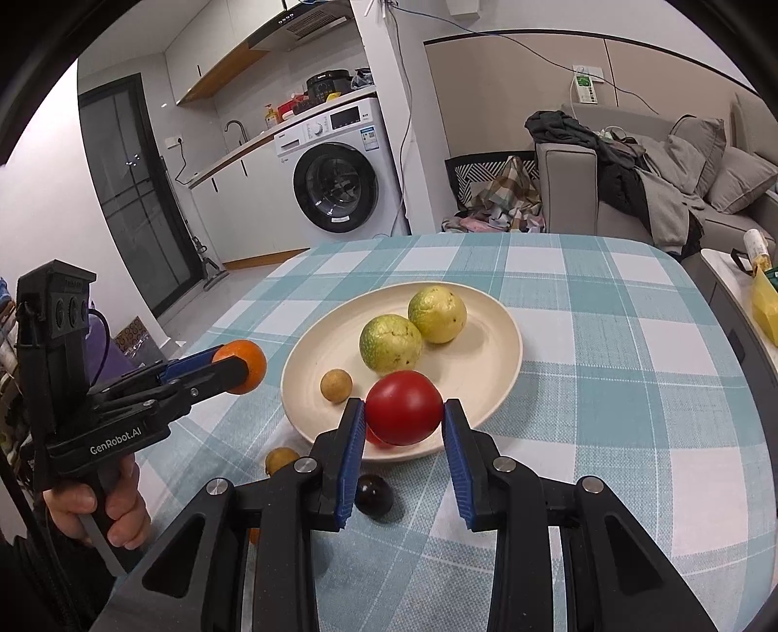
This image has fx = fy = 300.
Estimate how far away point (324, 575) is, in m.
0.134
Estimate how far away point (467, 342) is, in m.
0.266
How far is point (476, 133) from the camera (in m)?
1.470
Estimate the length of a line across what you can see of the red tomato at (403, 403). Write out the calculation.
True span ≈ 3.2 cm
Edges: (401, 370), (406, 445)
Span in the image = sqrt((406 - 401)^2 + (445 - 370)^2) = 75 px
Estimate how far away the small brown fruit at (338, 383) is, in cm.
24.0
